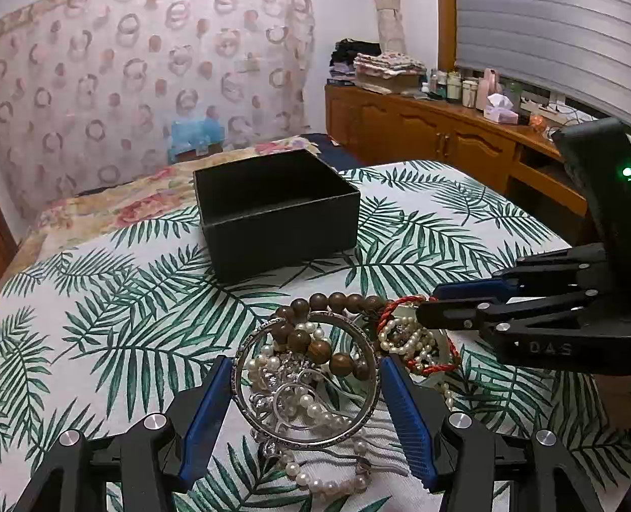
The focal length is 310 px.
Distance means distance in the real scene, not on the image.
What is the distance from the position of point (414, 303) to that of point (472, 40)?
198.5 cm

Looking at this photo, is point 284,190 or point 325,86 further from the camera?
point 325,86

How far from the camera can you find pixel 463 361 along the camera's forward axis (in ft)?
0.605

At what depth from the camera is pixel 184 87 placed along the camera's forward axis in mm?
1676

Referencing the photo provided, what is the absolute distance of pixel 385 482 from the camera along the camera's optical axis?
0.126 metres

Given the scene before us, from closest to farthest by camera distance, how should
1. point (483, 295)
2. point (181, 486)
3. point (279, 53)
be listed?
point (181, 486)
point (483, 295)
point (279, 53)

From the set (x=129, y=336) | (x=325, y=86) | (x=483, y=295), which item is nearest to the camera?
(x=483, y=295)

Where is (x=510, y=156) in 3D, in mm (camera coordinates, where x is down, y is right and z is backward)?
(-426, 796, -1049)

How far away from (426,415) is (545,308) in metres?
0.087

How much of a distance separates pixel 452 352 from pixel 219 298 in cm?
17.6

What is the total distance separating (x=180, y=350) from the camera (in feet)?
0.635

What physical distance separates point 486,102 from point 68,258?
1685 mm

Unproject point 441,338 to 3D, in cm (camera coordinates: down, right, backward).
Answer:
(5.3, 8.3, -18.5)

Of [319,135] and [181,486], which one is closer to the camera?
[181,486]

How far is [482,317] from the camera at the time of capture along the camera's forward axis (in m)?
0.139

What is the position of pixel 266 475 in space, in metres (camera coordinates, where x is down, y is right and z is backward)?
(0.113, -0.025, -0.130)

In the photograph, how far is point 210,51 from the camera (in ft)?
5.286

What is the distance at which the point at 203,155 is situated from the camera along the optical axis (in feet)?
5.680

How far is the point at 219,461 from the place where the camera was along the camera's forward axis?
13.5 centimetres

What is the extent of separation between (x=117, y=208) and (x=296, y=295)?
45.01 inches

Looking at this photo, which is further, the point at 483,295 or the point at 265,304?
the point at 265,304

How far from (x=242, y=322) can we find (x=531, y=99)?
5.989 feet

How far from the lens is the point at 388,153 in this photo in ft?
5.787
